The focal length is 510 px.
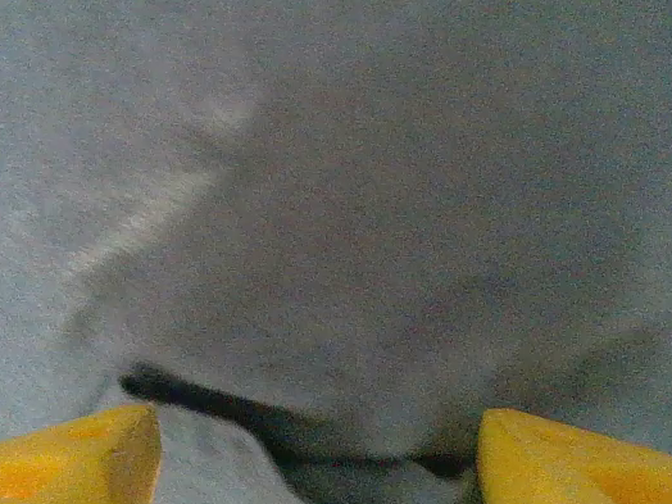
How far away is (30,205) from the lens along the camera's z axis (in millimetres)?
93

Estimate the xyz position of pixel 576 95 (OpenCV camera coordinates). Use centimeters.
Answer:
(3.3, -2.2, 7.1)

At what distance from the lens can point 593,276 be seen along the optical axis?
8.4cm

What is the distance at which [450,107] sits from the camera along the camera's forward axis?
2.93 inches

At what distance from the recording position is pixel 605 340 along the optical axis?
89mm

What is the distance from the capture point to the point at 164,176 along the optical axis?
0.282 ft

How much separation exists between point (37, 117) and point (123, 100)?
0.017 m

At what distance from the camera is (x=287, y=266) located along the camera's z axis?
9.1 centimetres

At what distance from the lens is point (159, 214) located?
0.295 ft

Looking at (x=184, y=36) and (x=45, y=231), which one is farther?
(x=45, y=231)

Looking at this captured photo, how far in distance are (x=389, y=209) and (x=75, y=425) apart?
62 mm

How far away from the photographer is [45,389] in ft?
0.385

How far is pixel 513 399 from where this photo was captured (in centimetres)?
9.7

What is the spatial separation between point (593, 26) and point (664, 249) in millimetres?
36

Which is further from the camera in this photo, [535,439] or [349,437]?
[349,437]

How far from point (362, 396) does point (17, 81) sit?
8.5 cm

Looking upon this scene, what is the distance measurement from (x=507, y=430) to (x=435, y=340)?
0.019 m

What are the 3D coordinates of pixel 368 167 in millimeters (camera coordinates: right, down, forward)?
(5, -13, 80)

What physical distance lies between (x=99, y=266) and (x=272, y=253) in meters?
0.036

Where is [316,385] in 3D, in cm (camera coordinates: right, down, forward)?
(-0.4, 2.7, 10.3)
